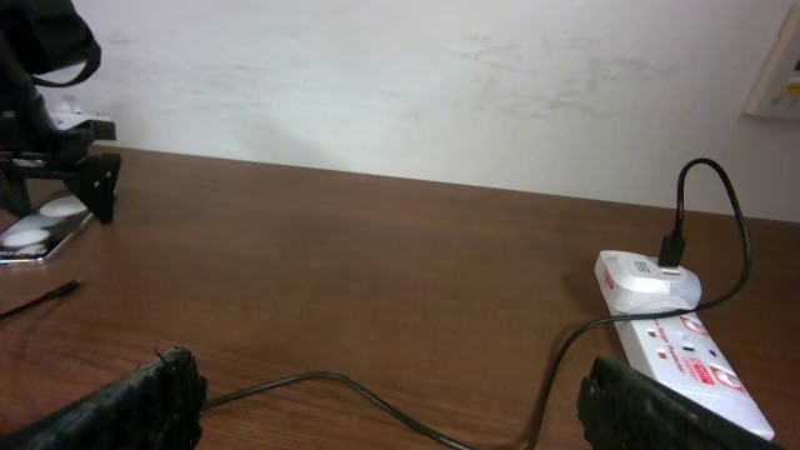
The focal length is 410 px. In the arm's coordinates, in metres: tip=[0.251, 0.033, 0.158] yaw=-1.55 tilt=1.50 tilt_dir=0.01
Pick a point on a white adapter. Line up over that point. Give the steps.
White adapter: pixel (673, 351)
Where the gripper would land: below the image
Offset right in the image ≈ 0.211 m
Offset up in the image ≈ 0.151 m
Image right, in the arm's axes = (cos(yaw), sin(yaw)) = (cos(-1.55), sin(-1.55)) = (0.021, -1.000)
Image up, in the arm's axes = (-sin(yaw), cos(yaw)) = (1.000, 0.021)
Move = offset right * image right + offset up * image up = 0.211 * (0.021, -1.000) + 0.151 * (1.000, 0.021) = (0.155, -0.208) m
Goal = tip + move = (0.251, 0.033) + (0.155, -0.208) = (0.406, -0.175) m
Length of the move = sqrt(0.155^2 + (-0.208)^2) = 0.259 m
Lined up before moving (within 0.02 m)? 0.259 >= 0.02, so no
